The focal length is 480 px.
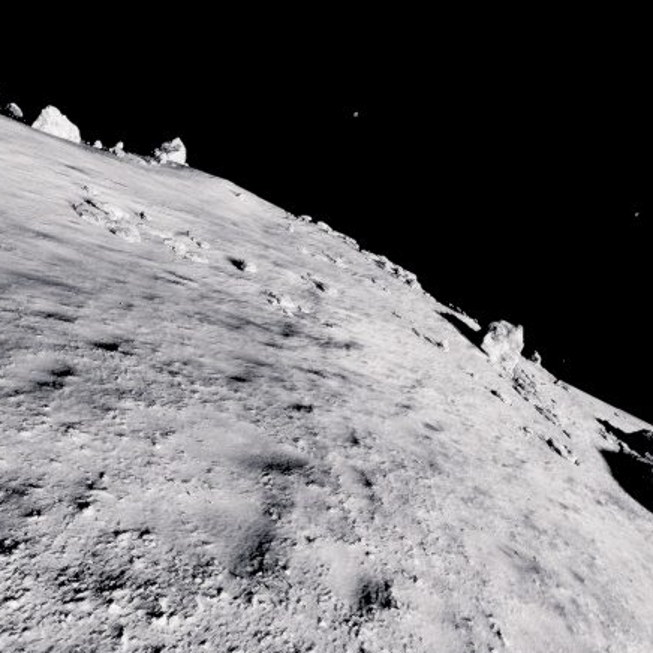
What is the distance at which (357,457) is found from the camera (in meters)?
7.40

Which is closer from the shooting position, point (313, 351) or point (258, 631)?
point (258, 631)

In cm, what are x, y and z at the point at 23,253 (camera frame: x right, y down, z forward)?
(-630, -151, 981)

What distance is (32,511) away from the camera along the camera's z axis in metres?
3.41

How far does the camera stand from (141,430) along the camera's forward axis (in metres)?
5.12

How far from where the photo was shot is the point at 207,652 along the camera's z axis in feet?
10.0

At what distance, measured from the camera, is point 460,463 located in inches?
421

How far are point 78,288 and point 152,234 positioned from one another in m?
9.56

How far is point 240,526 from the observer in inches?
174

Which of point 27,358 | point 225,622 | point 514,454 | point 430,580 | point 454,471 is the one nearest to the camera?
point 225,622

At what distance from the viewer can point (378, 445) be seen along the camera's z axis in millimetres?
8555

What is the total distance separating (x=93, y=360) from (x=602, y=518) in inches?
588

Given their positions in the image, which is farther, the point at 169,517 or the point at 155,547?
the point at 169,517

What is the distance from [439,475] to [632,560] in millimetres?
6400

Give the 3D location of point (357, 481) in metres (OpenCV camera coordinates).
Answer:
(0.42, 2.09, 6.57)

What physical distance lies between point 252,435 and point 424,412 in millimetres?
8605

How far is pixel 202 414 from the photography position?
20.4ft

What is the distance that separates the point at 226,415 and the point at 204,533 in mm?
2544

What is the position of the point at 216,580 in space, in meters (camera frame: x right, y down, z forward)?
(-0.83, 1.90, 3.66)

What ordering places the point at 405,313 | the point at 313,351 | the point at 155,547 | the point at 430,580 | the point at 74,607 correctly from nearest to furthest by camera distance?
1. the point at 74,607
2. the point at 155,547
3. the point at 430,580
4. the point at 313,351
5. the point at 405,313

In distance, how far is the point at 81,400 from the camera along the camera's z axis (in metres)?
5.12

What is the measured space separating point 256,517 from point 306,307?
1499cm

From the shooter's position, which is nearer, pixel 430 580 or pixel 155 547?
pixel 155 547
